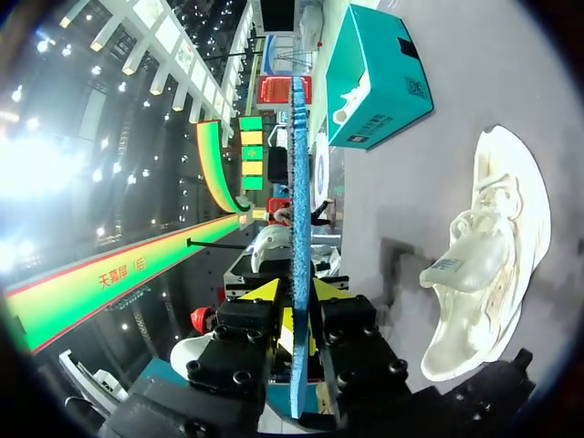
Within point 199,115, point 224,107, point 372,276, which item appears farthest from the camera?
point 224,107

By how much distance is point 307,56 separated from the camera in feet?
19.049

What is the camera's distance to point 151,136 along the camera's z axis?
15.296 feet

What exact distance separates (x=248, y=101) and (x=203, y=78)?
244.7 centimetres

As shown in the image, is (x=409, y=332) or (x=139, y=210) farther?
(x=139, y=210)

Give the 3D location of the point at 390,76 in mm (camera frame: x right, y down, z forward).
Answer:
(164, -233, 249)

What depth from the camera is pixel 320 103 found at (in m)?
5.578

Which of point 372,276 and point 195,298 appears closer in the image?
point 372,276

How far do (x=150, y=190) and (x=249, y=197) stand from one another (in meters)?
4.317

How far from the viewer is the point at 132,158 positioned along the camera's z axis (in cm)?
405.7

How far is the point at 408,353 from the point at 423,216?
11.98 inches

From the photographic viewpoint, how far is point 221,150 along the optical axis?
23.893ft

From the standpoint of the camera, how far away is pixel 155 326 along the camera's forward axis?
174.60 inches

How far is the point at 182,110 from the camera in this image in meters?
5.859

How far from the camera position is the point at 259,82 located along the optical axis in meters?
6.718

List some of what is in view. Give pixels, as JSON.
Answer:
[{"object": "shoe", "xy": [493, 255]}, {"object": "insole", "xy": [297, 163]}]

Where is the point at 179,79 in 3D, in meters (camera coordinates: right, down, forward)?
(-4.304, -4.793, 4.977)

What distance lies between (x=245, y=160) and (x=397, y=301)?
806.0 centimetres
